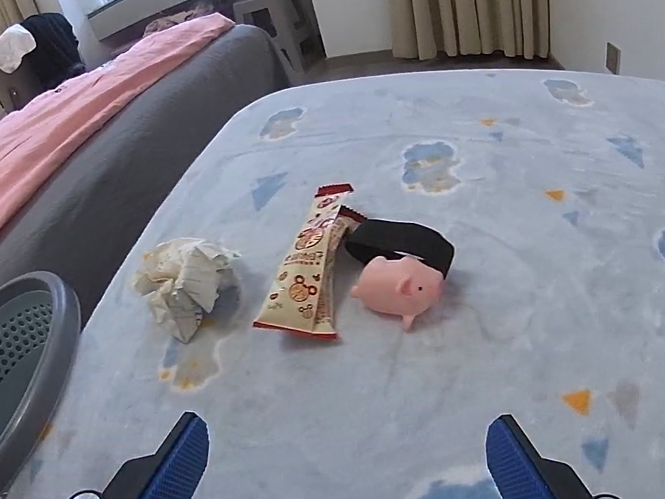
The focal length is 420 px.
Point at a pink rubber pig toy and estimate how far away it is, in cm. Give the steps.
Location: (403, 286)
Opposite edges: (364, 267), (431, 306)
Size in the image = √((431 − 364)² + (306 − 267)²) = 78 px
Physical size ≈ 4.4 cm
Depth = focal length × physical size / size in the image = 420 × 4.4 / 78 = 23.7 cm
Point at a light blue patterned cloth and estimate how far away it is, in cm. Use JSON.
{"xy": [648, 295], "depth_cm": 21.5}
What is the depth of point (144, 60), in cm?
72.8
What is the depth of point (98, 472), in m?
0.213
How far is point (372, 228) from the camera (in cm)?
25.6
